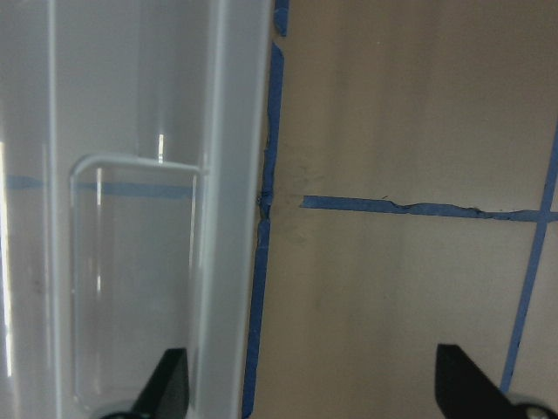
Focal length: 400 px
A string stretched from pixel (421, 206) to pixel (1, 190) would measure 32cm.
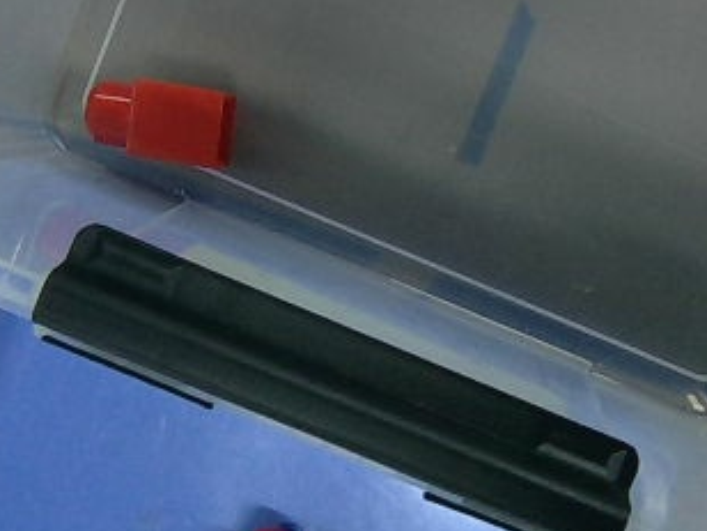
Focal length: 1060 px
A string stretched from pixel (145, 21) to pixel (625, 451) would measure 28cm.
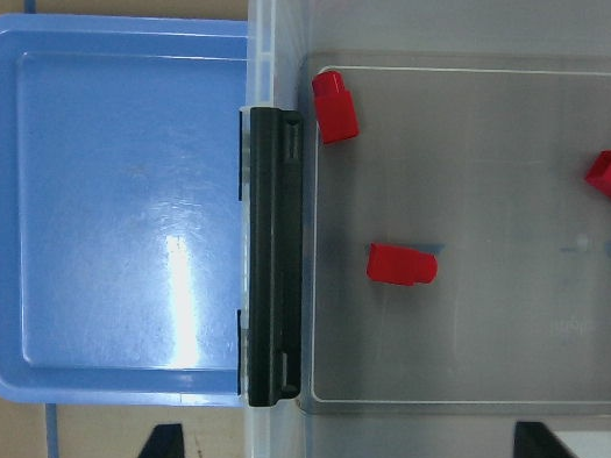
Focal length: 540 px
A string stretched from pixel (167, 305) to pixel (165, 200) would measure 10cm.
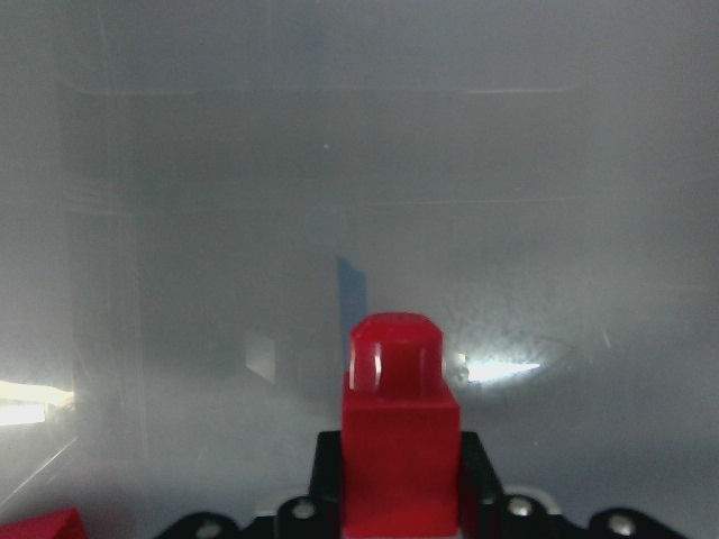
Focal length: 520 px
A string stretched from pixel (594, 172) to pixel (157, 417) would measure 18cm.
